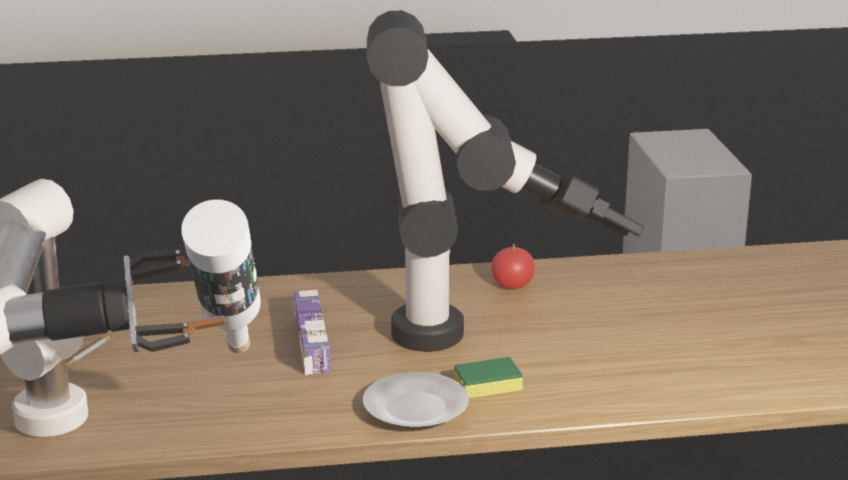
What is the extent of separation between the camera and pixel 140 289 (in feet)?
7.86

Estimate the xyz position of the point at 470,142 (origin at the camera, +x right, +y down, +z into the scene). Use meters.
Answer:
(0.067, -0.141, 2.077)

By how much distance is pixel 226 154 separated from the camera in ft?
18.00

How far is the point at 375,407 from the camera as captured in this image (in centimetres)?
202.0

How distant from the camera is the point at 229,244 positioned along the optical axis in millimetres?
1649

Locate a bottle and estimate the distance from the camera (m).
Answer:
(223, 267), 1.666 m

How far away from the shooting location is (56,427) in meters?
1.97

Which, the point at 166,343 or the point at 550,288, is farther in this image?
the point at 550,288

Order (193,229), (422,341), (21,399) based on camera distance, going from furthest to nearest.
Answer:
(422,341) > (21,399) > (193,229)

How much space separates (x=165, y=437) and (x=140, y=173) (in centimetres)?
344.7

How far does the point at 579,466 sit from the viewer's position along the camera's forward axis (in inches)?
138.37

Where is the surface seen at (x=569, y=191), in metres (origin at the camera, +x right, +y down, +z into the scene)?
(0.213, -0.071, 2.101)

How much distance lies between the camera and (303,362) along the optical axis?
7.056ft

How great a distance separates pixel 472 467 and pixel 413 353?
1.38 meters

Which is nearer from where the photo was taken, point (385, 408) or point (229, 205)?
point (229, 205)

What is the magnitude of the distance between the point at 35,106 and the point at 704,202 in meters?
3.40

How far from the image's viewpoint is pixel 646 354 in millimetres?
2185

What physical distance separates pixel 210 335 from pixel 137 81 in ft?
13.99

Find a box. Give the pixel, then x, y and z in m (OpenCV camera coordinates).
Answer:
(311, 332), at (-0.170, 0.140, 2.164)
